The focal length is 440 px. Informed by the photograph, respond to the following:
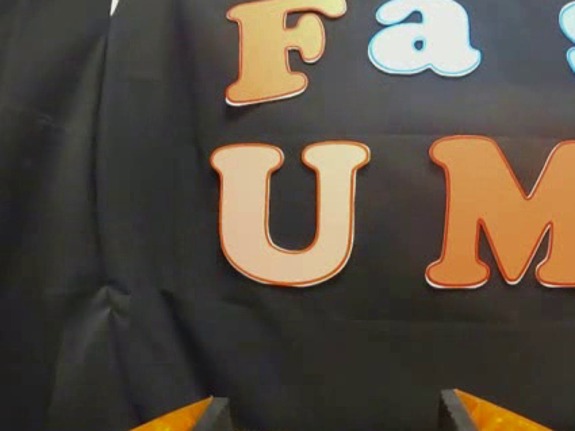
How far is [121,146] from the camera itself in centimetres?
92.0

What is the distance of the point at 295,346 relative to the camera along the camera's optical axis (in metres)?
0.82

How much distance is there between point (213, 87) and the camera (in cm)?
92.8

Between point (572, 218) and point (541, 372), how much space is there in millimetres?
344

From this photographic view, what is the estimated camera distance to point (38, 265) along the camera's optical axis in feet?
2.29

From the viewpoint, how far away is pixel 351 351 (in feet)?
2.59

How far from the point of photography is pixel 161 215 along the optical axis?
0.93m

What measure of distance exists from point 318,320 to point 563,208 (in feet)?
1.73

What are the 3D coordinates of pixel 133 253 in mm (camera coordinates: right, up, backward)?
(-341, -95, -909)

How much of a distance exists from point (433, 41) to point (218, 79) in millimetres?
480

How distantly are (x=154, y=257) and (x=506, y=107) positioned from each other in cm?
81.4

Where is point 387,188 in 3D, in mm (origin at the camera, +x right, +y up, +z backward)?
(186, 57, -789)

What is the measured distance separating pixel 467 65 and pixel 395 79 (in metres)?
0.15

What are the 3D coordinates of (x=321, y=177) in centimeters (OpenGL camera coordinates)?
(6.5, 8.3, -82.8)

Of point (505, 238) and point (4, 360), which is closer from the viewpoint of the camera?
point (4, 360)

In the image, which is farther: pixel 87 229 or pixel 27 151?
pixel 87 229

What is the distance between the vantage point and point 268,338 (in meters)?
0.84

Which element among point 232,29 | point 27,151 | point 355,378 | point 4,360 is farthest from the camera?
point 232,29

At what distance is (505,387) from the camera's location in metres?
0.70

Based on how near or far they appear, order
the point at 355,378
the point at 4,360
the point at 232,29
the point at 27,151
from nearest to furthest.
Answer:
the point at 4,360
the point at 27,151
the point at 355,378
the point at 232,29

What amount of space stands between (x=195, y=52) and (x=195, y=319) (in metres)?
0.70

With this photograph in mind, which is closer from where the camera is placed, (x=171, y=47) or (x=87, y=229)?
(x=87, y=229)

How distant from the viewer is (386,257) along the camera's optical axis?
78.0cm
